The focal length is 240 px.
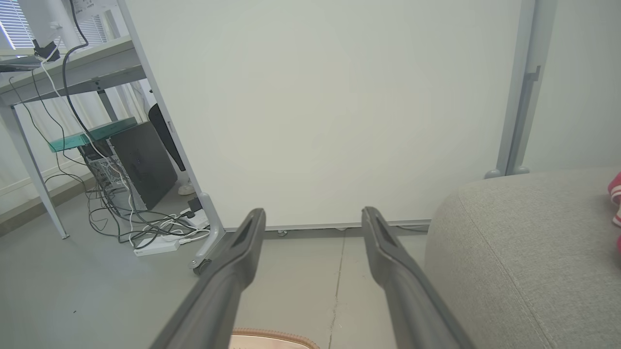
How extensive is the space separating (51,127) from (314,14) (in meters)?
1.936

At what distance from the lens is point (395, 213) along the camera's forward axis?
0.756 metres

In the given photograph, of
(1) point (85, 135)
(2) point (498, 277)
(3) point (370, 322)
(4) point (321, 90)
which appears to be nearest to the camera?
(2) point (498, 277)

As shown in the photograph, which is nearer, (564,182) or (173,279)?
(564,182)

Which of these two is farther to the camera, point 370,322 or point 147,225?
point 147,225

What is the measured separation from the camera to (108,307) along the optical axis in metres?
0.731

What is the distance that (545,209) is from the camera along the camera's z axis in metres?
0.293

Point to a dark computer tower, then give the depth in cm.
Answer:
[140,165], 135.7 cm

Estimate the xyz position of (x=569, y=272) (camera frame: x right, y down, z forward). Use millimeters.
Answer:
(249, 94, 214)

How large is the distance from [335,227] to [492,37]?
0.658m

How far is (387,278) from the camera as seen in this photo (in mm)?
81

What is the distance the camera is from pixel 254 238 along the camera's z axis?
0.298 feet

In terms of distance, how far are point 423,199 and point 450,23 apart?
46.2 centimetres

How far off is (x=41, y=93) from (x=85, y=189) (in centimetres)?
143.2

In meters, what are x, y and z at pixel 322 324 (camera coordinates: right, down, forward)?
(0.035, 0.360, 0.569)

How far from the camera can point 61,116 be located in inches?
57.72

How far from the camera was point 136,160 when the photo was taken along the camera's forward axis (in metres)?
1.334

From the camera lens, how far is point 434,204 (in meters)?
0.718
